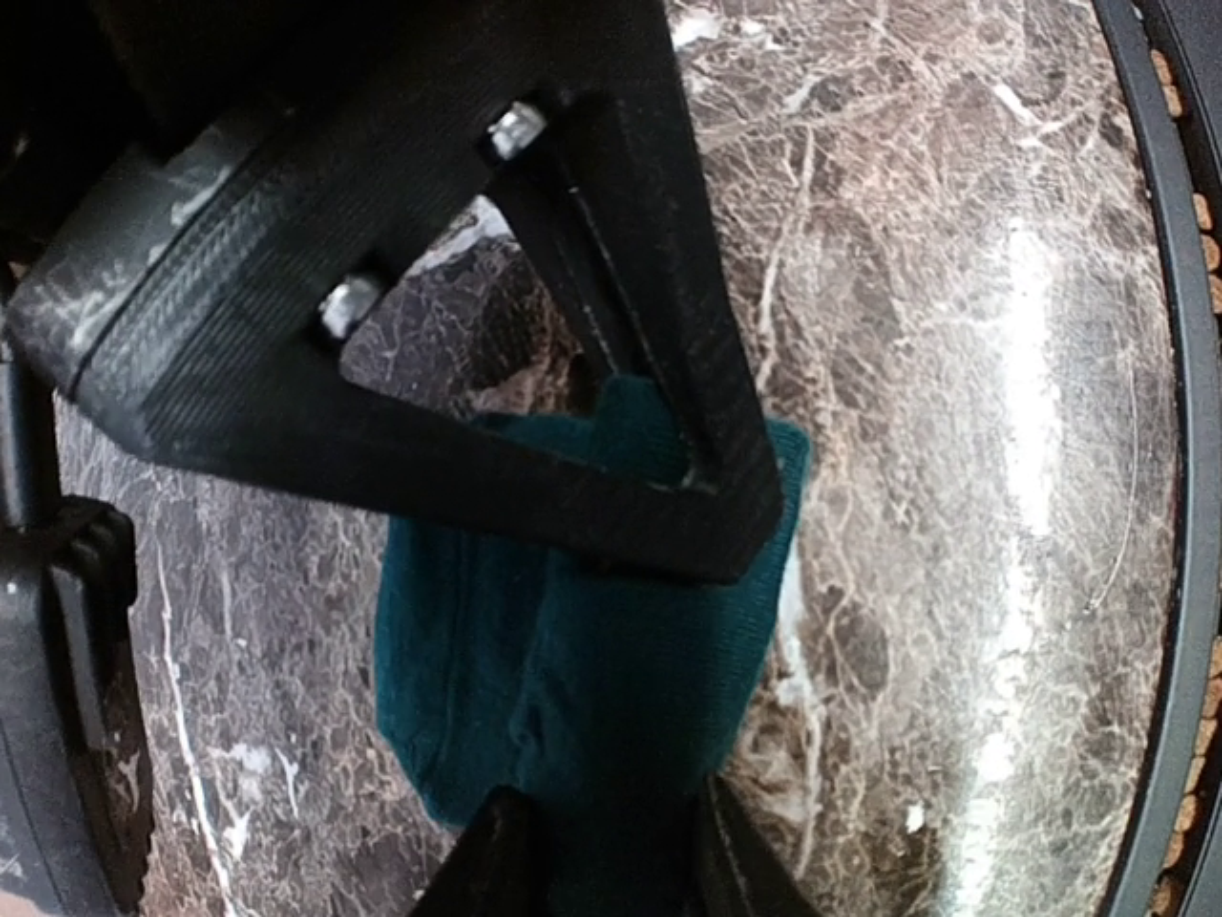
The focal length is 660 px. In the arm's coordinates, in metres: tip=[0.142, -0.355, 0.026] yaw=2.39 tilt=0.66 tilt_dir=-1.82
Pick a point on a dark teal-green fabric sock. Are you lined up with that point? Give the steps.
Dark teal-green fabric sock: pixel (575, 686)
Where the gripper would land if lowered straight down: (609, 803)
Gap right in the image ~ -0.004 m
Gap up in the image ~ 0.019 m
Image right, in the arm's axes = (cos(yaw), sin(yaw)) = (cos(2.39), sin(2.39)) = (-0.731, 0.683)
Image up, in the arm's axes = (-sin(yaw), cos(yaw)) = (-0.683, -0.731)
Move = gap right * image right + gap up * image up = -0.004 * (-0.731, 0.683) + 0.019 * (-0.683, -0.731) = (-0.010, -0.017) m
Goal = tip + move = (0.142, -0.355) + (-0.010, -0.017) = (0.132, -0.372) m
Distance to move = sqrt((-0.010)**2 + (-0.017)**2) = 0.01972 m
Lined up (within 0.02 m)? 0.01972 < 0.02, so yes
